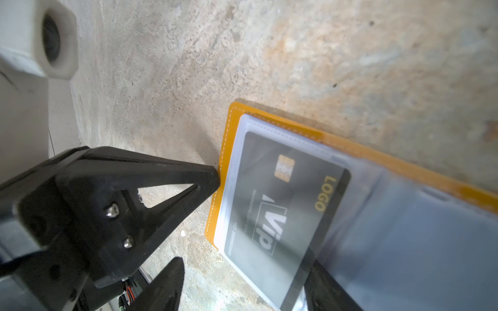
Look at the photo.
Along the hand's own axes, what displacement gets it to the black card at (291, 186)? Reply in plain English. -> The fingertips need to go 1.0 inches right, 1.5 inches up and 0.6 inches forward.
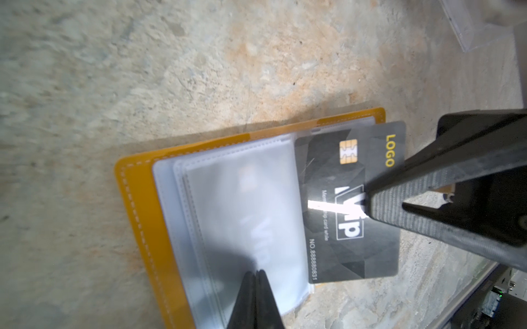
Along the hand's own axes, what displacement gets it to the black Vip credit card at (352, 243)? Reply in plain English. -> The fingertips need to go 2.2 inches right, 0.2 inches up and 0.6 inches forward.
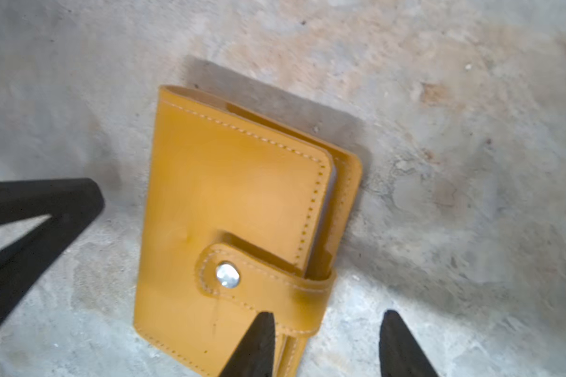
Along the hand's own axes, what displacement gets it to the card holder at (251, 186)? Reply in plain English. -> The fingertips need to go 1.0 inches left, 1.0 inches up and 1.2 inches forward.
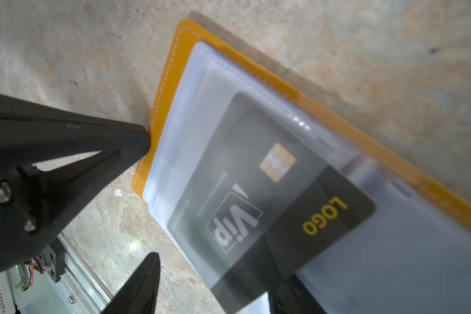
Along the hand's own axes, what displacement gets it to the black Vip credit card at (267, 205)? Reply in plain English. -> The fingertips need to go 0.9 inches right, 1.4 inches up and 0.1 inches back.
